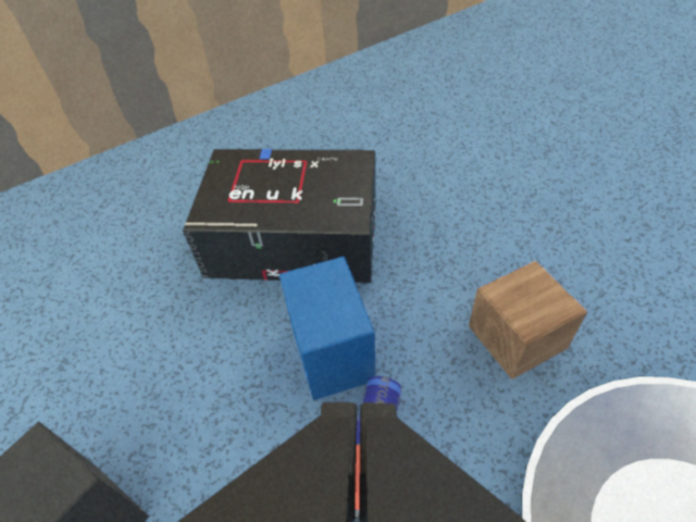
**How far is point 126,362 to the block @ 330,327?
[A] 0.133 m [B] 0.224 m**
[A]

**farther from camera: the box @ 283,212 or the block @ 330,327?
[A] the box [B] the block**
[A]

**Give me the range from the camera to point 604,232.
[A] 0.217 m [B] 0.340 m**
[B]

**Estimate the camera's range to point 221,92.
[A] 0.911 m [B] 0.608 m**
[B]

**Measure the straight-line distance from point 681,4 to the box @ 283,212.
[A] 0.322 m [B] 0.514 m [C] 0.820 m**
[B]

**Determine whether point 681,4 is positioned farther from the camera than point 505,500.
[A] Yes [B] No**
[A]

